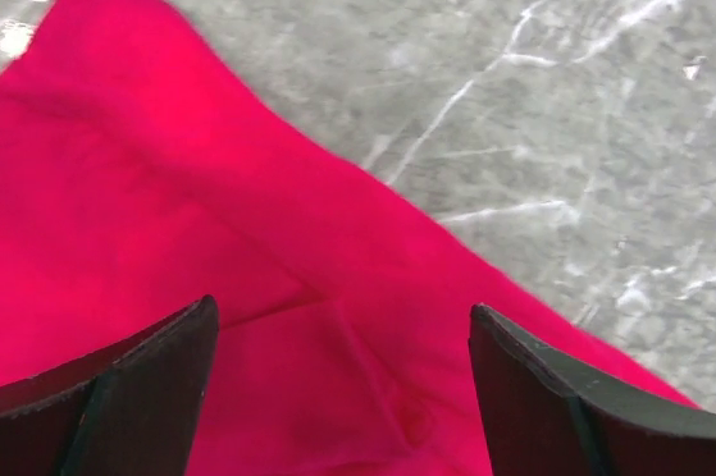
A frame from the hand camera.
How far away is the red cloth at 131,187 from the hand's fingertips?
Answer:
9.4 centimetres
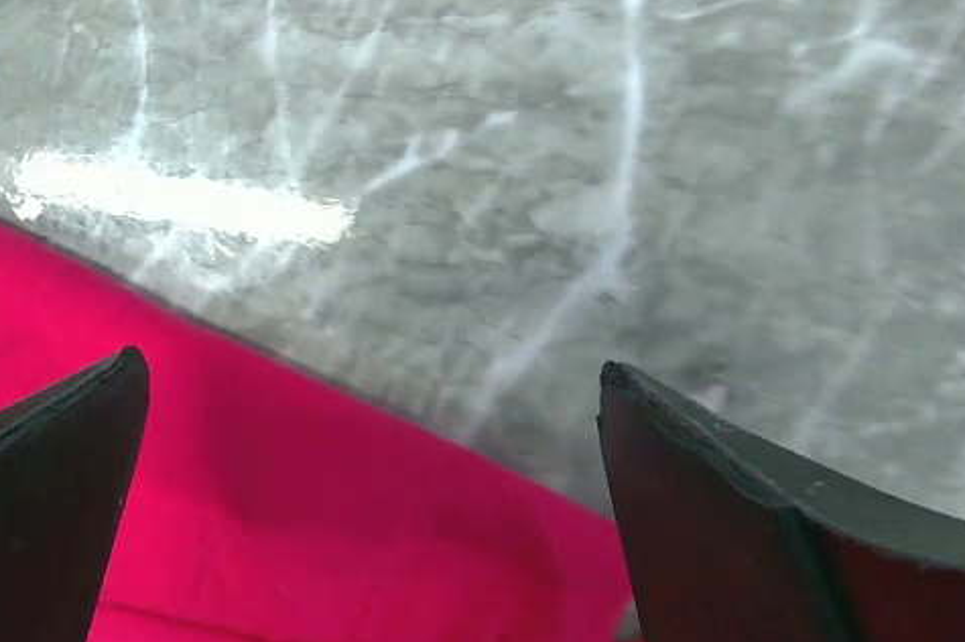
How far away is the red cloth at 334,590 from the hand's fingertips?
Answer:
7.6 centimetres
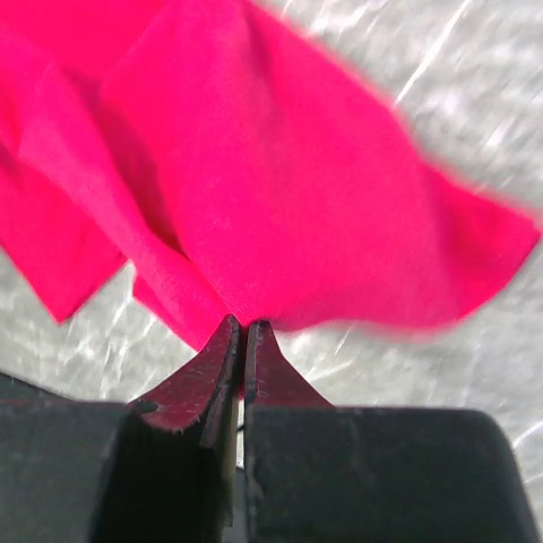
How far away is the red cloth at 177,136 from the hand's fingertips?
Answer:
20.5 centimetres
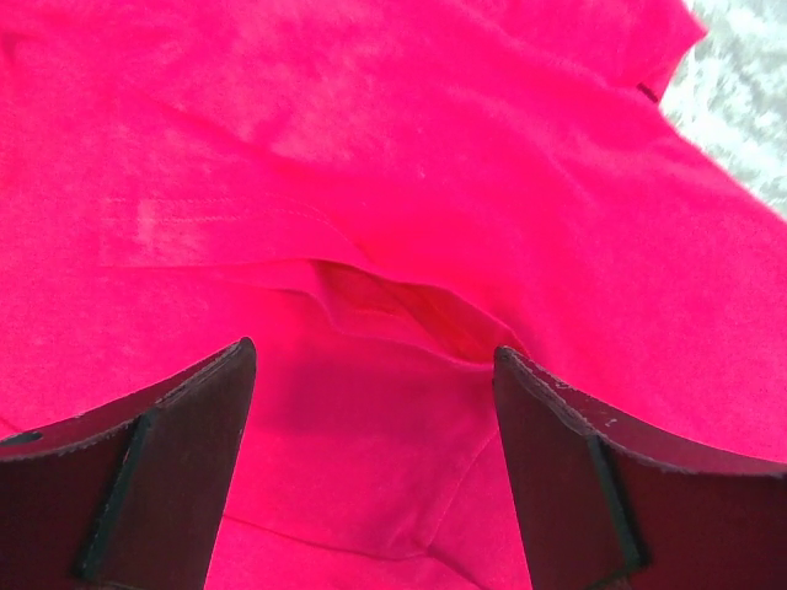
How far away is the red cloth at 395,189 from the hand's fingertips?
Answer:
7.2 centimetres
